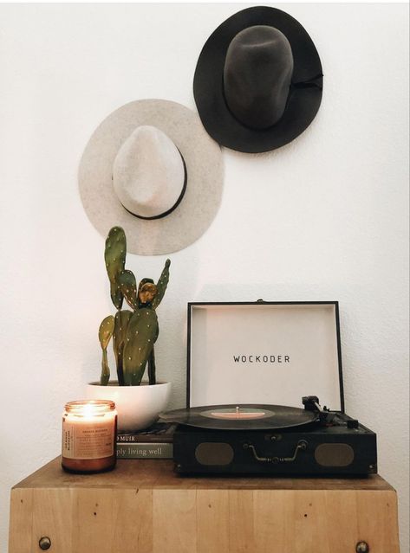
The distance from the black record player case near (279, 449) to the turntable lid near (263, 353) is 0.36 m.
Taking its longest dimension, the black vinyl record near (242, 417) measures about 0.30 m.
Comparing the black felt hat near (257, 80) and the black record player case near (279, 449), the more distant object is the black felt hat.
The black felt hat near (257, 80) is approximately 0.30 m in width.
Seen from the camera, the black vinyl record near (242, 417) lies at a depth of 1.41 m.
